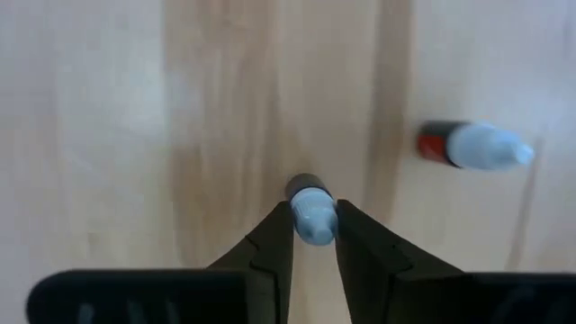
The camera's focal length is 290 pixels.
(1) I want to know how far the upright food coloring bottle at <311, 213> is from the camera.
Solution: Approximately 97 millimeters.
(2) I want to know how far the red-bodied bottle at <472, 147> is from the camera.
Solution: Approximately 101 millimeters.
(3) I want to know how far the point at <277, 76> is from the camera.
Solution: Approximately 125 millimeters.
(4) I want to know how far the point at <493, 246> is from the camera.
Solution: Approximately 149 millimeters.
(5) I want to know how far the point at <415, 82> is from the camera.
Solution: Approximately 130 millimeters.
